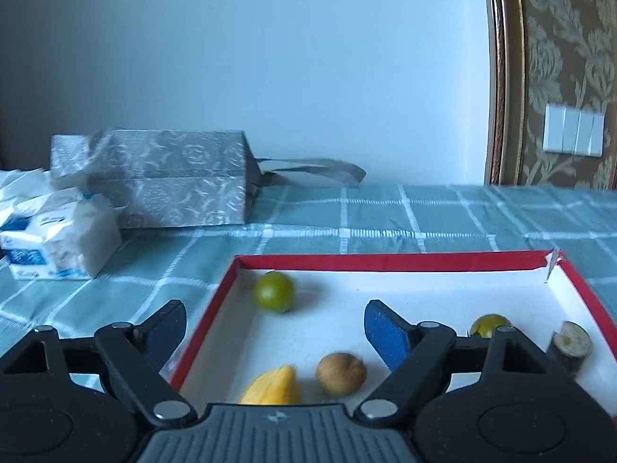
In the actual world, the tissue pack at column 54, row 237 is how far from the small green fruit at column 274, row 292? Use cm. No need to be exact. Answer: 25 cm.
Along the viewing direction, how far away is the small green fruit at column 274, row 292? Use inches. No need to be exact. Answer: 11 in.
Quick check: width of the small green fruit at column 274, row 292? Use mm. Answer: 33 mm.
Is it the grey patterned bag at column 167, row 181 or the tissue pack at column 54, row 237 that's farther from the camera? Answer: The grey patterned bag.
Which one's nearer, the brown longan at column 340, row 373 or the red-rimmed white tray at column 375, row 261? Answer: The brown longan.
